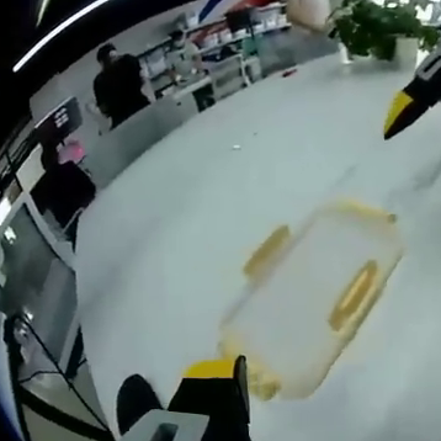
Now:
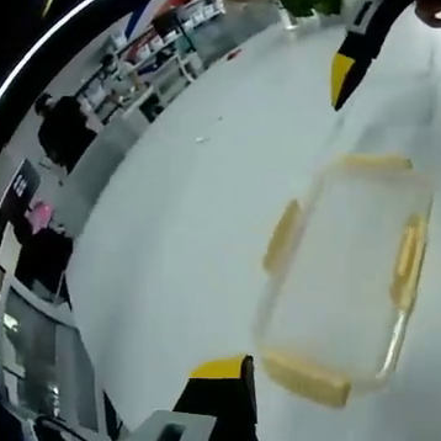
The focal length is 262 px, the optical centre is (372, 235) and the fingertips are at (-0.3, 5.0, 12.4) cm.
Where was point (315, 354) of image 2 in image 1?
[262, 352]
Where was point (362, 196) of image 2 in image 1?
[343, 236]
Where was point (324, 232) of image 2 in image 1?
[303, 258]
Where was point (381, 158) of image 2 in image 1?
[370, 209]
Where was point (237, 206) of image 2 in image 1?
[243, 215]
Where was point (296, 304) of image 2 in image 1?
[260, 309]
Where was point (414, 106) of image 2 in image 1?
[423, 168]
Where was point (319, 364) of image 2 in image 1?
[262, 360]
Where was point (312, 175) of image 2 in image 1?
[314, 207]
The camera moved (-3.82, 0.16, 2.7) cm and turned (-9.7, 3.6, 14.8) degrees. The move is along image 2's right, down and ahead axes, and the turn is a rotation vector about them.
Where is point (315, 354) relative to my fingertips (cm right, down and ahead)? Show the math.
Match in image 1: (262, 352)
Lens distortion: too large to triangulate
Depth ~ 16.5 cm
Right of the camera ~ -4.0 cm
Down from the camera ~ 8.2 cm
From the fingertips = (right, down, depth) - fingertips = (-4.0, 8.2, 16.5) - (-0.3, 5.0, 12.4) = (-3.7, 3.2, 4.1) cm
Would the fingertips close on that exact spot? no
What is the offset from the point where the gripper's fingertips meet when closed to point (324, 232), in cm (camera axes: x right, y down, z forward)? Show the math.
Match in image 1: (303, 258)
Lens distortion: small
Without the rotation = (303, 258) rotated by (9.7, -3.6, -14.8) degrees = (288, 233)
Shift in x = 288 - 324 = -36 px
Pixels from centre = 288 - 372 = -84 px
Depth = (focal length * move right - pixels from centre * move ahead) / shift = (262 * (-3.82) - (-84) * 2.7) / (-36) = (-1000.84 - (-226.8)) / (-36) = -774.04 / (-36) = 21.5 cm
Right of the camera = (x - centre x) * depth / focal length = (324 - 372) * 21.5 / 262 = -3.9 cm
Down from the camera = (y - centre y) * depth / focal length = (232 - 235) * 21.5 / 262 = -0.2 cm
From the fingertips = (right, down, depth) - fingertips = (-3.9, -0.2, 21.5) - (-0.3, 5.0, 12.4) = (-3.6, -5.2, 9.1) cm
Would the fingertips close on that exact spot? no
